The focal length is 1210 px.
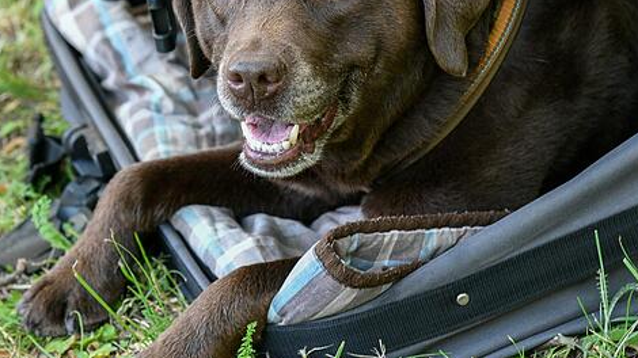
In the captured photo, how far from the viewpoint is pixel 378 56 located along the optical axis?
8.83 ft

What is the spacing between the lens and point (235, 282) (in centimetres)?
271

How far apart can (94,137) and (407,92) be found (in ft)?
3.68

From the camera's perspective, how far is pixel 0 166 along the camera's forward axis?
3.82m

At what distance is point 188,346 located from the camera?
266 cm

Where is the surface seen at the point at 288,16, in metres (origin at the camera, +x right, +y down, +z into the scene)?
(-0.07, -0.35, 2.59)

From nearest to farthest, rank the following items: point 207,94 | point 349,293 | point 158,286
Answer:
point 349,293 → point 158,286 → point 207,94

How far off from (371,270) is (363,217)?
45 centimetres

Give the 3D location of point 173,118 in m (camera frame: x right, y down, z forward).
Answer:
(-0.43, -0.18, 3.57)

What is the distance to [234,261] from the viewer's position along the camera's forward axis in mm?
2913

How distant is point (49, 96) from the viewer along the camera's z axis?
419 cm

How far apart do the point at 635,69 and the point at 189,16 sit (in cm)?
113

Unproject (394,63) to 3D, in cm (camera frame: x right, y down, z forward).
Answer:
(17, -26, 272)

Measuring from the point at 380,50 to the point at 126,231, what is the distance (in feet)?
2.75

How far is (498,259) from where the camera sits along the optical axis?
257cm

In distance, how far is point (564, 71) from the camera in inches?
117

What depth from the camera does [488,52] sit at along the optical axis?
2802 millimetres

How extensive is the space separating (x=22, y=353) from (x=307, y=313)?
2.59ft

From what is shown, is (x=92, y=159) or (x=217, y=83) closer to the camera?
(x=217, y=83)

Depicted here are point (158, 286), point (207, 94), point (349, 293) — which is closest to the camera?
point (349, 293)

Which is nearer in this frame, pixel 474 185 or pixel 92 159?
pixel 474 185

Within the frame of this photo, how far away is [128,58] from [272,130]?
1122mm

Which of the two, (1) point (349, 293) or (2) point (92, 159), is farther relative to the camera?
(2) point (92, 159)
